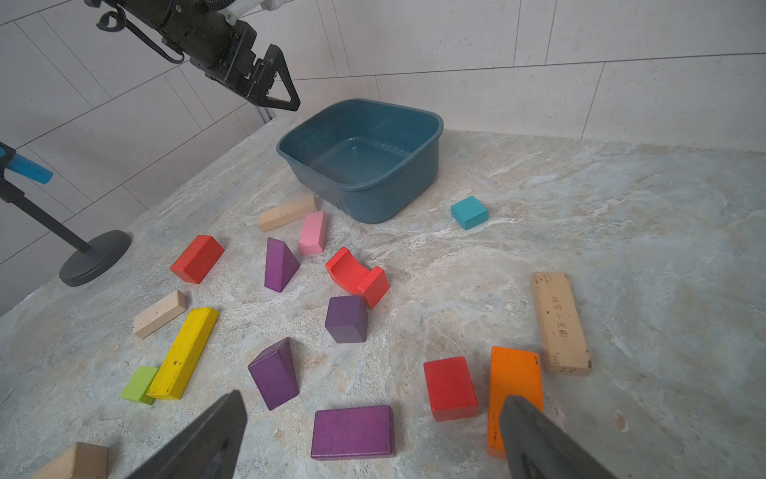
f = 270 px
Input: How far is it from the fingertips to the yellow bar at (168, 384)?
Output: 26.8 cm.
Input: Which way, and how far, should the hand shift sideways to be centered on the dark teal storage bin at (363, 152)?
Output: Left 2.1 cm.
Input: In the wrist cam, what up/down offset separates the end effector's pointing axis from the rectangular purple wooden brick at (352, 433)?
Output: Down 10.8 cm.
Input: In the wrist camera image, does the gripper need to move up or down to point straight at the dark teal storage bin?
Output: Up.
Input: If the gripper moves 25 cm in the direction it points, is it still short of the dark teal storage bin, or not?
Output: Yes.
